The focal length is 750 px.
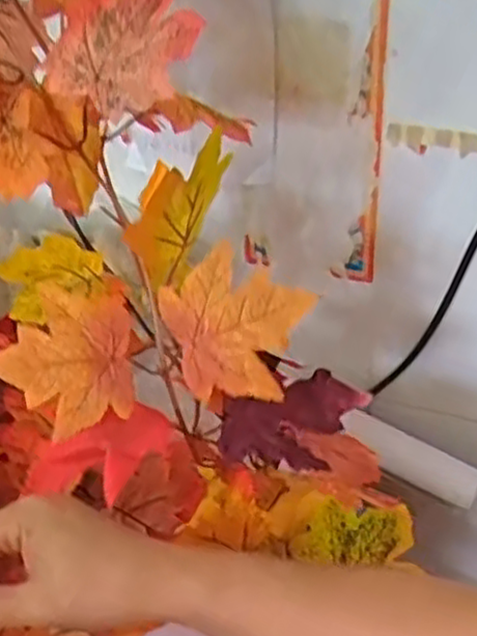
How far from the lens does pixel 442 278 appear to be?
0.612 metres

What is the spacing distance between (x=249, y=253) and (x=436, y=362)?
18.6 cm

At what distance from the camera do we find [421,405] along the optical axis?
2.162 ft

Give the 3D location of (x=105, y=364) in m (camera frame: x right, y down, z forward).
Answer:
(-0.078, 0.028, 0.434)

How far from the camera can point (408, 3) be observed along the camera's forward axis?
22.03 inches

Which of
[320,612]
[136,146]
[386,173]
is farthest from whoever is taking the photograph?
[136,146]

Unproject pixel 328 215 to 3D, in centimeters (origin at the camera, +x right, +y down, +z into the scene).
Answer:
(7.2, -8.0, 62.8)

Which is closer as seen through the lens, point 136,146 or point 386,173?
point 386,173

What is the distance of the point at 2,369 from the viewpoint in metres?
0.438

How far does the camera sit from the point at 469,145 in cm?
54.7

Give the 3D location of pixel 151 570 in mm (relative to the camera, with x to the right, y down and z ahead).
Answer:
(-42, 122, 348)

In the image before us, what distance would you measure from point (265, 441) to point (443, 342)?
256 mm

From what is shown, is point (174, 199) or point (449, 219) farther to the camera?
point (449, 219)

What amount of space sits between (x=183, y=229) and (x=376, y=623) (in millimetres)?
240

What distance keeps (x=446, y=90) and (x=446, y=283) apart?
0.574ft

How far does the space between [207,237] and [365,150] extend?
0.162 metres

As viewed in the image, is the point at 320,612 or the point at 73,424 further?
the point at 73,424

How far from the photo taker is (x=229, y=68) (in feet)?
1.997

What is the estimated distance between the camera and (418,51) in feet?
2.045

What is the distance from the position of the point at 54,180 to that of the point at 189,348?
0.124m

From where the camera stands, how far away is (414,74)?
25.91 inches

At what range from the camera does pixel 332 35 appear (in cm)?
56.5

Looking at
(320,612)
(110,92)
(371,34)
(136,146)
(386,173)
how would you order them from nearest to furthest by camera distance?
(320,612) < (110,92) < (371,34) < (386,173) < (136,146)
